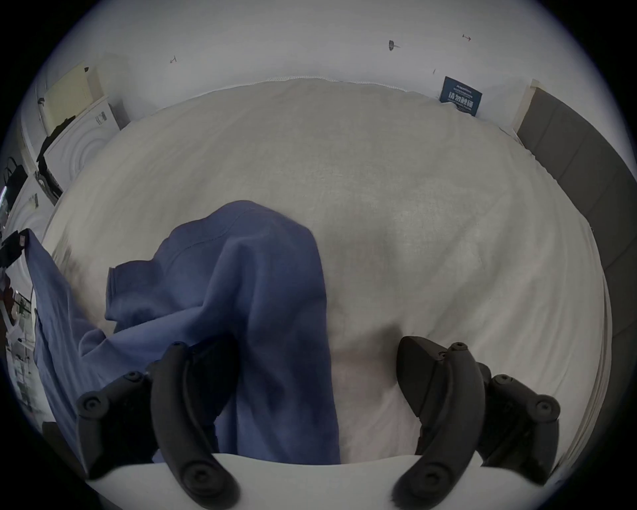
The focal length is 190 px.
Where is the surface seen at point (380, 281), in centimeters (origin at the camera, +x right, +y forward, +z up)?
(3.6, 10.5, -1.5)

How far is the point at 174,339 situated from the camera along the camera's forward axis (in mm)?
92

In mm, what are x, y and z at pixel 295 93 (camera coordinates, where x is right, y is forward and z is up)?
(-51, 310, 352)

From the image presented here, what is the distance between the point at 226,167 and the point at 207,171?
0.077ft

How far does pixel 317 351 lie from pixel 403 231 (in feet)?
0.31

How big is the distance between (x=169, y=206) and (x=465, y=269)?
0.835 feet

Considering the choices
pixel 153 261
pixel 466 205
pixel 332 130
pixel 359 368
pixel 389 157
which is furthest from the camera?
pixel 332 130

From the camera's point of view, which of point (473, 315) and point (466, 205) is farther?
point (466, 205)

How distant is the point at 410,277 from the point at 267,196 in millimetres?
117

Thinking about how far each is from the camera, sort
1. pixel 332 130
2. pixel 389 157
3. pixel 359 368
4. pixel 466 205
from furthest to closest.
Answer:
pixel 332 130 → pixel 389 157 → pixel 466 205 → pixel 359 368

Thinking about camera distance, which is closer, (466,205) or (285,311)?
(285,311)

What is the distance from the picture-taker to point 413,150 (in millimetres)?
178

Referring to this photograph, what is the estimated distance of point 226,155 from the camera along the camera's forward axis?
17.3 centimetres

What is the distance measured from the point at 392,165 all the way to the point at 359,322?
0.483 feet

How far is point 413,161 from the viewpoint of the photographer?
0.17 metres

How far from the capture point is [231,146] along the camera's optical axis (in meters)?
0.18

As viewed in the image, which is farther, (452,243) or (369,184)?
(369,184)

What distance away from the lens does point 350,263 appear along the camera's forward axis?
0.11 m

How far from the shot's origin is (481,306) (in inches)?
3.68

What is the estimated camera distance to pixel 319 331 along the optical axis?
97 mm

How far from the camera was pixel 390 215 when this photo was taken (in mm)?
128

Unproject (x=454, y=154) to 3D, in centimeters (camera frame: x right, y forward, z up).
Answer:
(18.0, 18.4, 13.4)

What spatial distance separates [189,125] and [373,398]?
0.47 m
